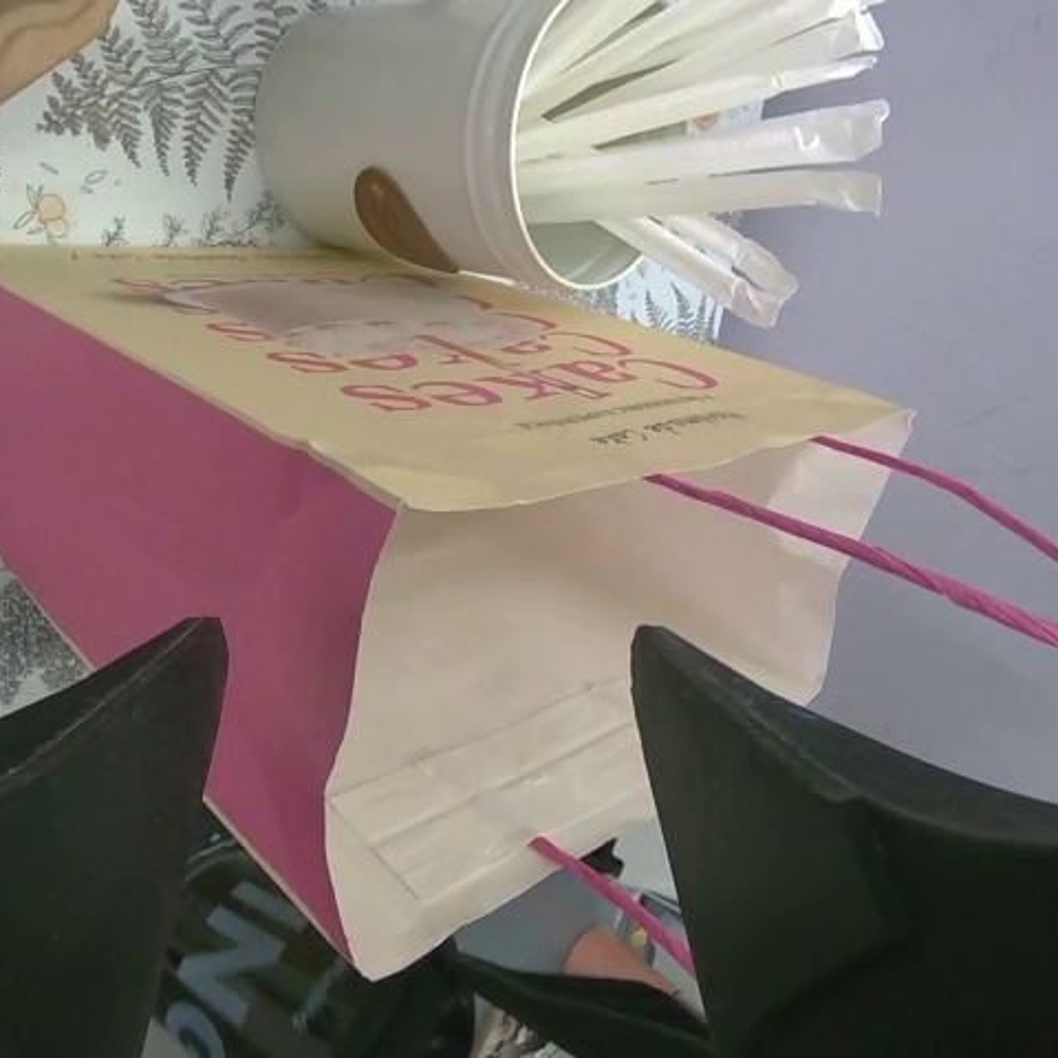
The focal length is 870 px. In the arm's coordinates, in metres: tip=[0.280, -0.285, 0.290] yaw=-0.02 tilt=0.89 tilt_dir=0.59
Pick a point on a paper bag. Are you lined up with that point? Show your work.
Paper bag: at (153, 417)
Where the gripper would land, going straight down: (223, 535)
Offset right in the picture ≈ 0.002 m
Offset up in the picture ≈ 0.021 m
Picture right, in the arm's axes = (cos(yaw), sin(yaw)) = (cos(-0.02), sin(-0.02)) = (1.000, -0.020)
Picture up, in the arm's axes = (-sin(yaw), cos(yaw)) = (0.020, 1.000)
Move = offset right * picture right + offset up * picture up = 0.002 * (1.000, -0.020) + 0.021 * (0.020, 1.000) = (0.002, 0.021) m
New position = tip + move = (0.280, -0.285) + (0.002, 0.021) = (0.282, -0.264) m
Distance to move = sqrt(0.002^2 + 0.021^2) = 0.021 m
Lined up (within 0.02 m)? 0.021 >= 0.02, so no
